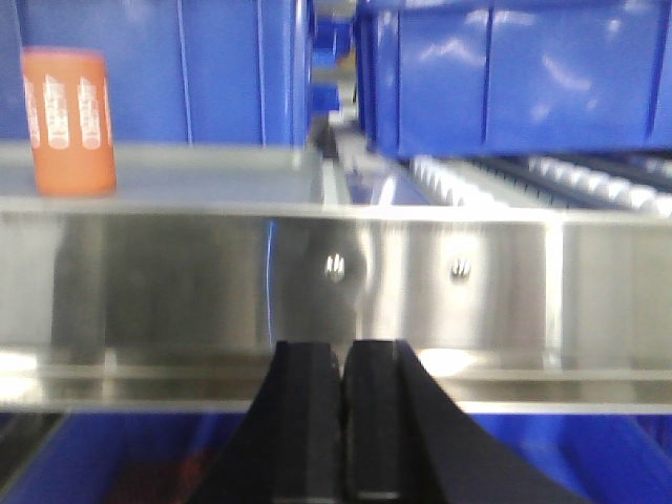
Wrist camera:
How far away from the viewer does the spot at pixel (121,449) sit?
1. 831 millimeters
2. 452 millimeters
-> 1
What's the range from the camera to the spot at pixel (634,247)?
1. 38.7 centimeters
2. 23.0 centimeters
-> 2
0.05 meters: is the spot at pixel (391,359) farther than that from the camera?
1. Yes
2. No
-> 1
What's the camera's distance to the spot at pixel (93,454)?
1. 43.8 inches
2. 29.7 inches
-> 2
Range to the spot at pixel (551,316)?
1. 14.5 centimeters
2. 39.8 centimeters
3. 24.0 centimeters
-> 3
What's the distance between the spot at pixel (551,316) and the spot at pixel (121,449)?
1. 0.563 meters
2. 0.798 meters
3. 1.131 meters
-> 2
